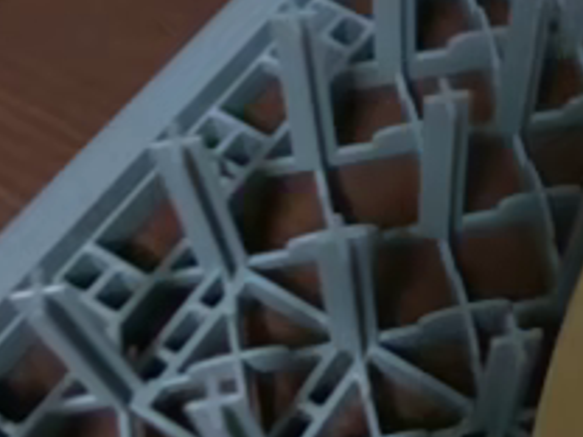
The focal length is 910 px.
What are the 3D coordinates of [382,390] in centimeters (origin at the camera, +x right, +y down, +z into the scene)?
(3.1, 5.8, 30.5)

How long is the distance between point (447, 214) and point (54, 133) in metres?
0.162

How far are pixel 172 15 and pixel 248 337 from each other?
0.158 metres

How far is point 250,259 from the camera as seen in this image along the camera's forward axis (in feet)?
1.075

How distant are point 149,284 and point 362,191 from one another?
83 millimetres

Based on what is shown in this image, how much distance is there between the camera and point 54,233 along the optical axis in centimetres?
32.6

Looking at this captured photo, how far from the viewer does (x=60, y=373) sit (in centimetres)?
32.7

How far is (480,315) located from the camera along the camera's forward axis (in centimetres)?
30.8

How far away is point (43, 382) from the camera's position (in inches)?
12.85

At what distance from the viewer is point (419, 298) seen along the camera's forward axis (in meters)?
0.321

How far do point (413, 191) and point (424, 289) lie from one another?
4.2 centimetres

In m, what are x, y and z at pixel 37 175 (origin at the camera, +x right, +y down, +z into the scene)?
(-0.092, -0.016, 0.377)

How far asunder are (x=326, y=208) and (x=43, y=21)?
15.5 centimetres

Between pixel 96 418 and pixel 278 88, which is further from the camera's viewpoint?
pixel 278 88

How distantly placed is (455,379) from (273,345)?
61 millimetres

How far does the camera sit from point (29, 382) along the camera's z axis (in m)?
0.327

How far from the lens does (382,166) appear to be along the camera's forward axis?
0.352 m

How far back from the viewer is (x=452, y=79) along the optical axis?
1.217ft

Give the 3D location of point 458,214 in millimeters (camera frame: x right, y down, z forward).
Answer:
(59, -2, 320)
